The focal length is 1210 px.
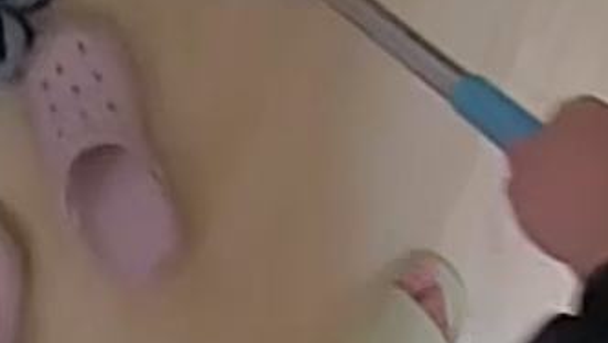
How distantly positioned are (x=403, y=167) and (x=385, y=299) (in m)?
0.131

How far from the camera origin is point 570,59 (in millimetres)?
1164

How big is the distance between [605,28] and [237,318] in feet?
1.476

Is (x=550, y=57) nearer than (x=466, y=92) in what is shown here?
No

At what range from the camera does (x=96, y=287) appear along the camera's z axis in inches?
45.64

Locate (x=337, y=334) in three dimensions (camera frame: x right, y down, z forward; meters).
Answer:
(0.033, 0.159, 1.178)

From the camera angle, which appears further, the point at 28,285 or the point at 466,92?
the point at 28,285

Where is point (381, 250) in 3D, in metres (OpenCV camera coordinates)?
(0.074, 0.075, 1.154)

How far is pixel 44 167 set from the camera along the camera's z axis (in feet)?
3.601

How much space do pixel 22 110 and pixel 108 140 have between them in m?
0.095

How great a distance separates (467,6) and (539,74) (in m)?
0.096

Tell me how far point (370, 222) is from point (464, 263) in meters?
0.096

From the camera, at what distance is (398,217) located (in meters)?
1.144

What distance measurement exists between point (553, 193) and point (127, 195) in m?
0.674

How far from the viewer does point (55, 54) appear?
3.590ft

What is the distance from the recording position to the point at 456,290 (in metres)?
1.147

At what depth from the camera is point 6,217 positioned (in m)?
1.134

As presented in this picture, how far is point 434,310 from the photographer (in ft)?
3.685

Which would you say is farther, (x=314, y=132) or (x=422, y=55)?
(x=314, y=132)

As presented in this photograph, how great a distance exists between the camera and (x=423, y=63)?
61.7cm

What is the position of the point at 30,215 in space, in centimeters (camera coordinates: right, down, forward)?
(-25.8, 4.1, 113.5)
